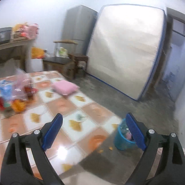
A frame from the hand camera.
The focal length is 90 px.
<question>Say which is more distant from the camera: the grey fridge at (78, 24) or the pink cushion at (64, 86). Format: JSON</question>
<answer>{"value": "grey fridge"}</answer>
<question>I want to know how far the spot at pixel (103, 119) is from the camera. (in meters) Format: JSON</question>
<answer>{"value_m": 0.29}</answer>
<question>The spot at pixel (40, 69) from the grey fridge at (78, 24), distance in meters? Format: JSON</question>
<answer>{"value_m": 1.30}</answer>
<question>Measure how far the basket at (123, 139) and the white mattress at (124, 47) are from each other. (in meters) Format: JSON</question>
<answer>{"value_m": 1.43}</answer>
